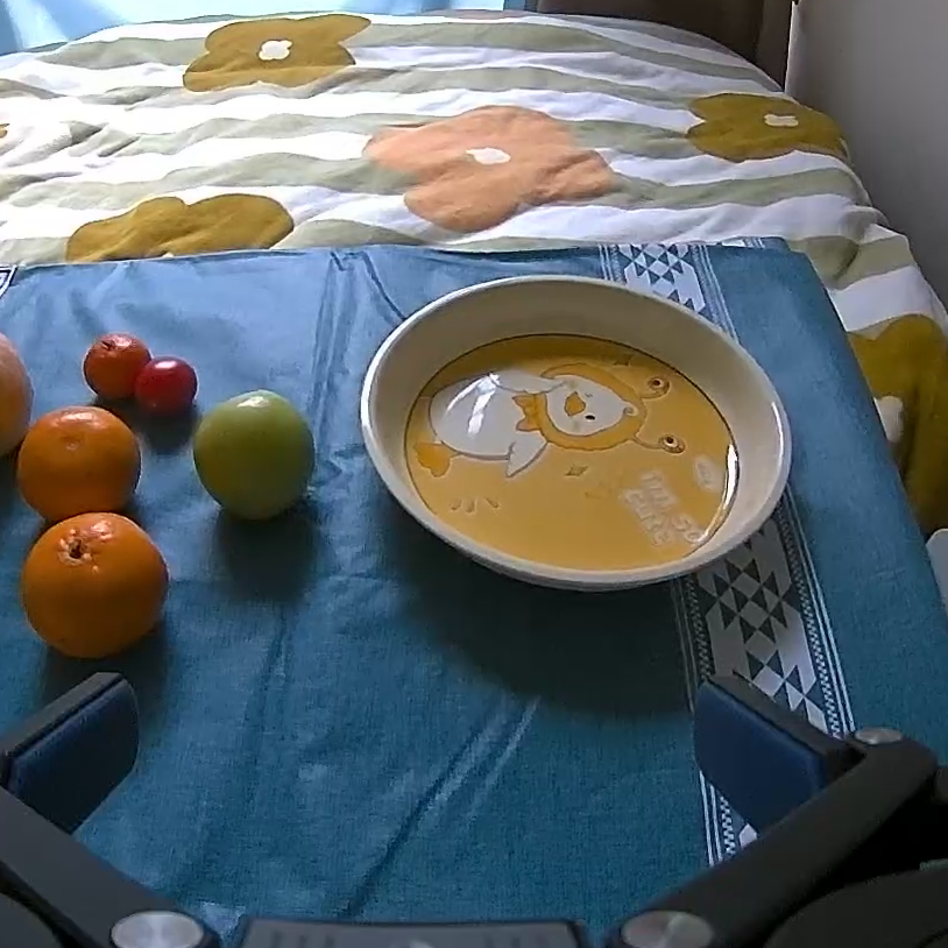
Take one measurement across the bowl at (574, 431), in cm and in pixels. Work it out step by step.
True size ≈ 19.7 cm
Edges: (364, 378), (783, 488)
Size in the image = sqrt((783 - 364)^2 + (488 - 378)^2) = 433 px
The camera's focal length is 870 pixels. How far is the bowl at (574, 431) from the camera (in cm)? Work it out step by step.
Distance from the camera = focal length * true size / size in the image = 870 * 19.7 / 433 = 39.6 cm
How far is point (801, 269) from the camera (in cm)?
50.6
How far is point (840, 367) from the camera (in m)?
0.442
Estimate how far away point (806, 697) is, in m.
0.321
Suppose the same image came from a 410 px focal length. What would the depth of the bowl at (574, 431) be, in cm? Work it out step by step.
Distance from the camera = focal length * true size / size in the image = 410 * 19.7 / 433 = 18.7 cm
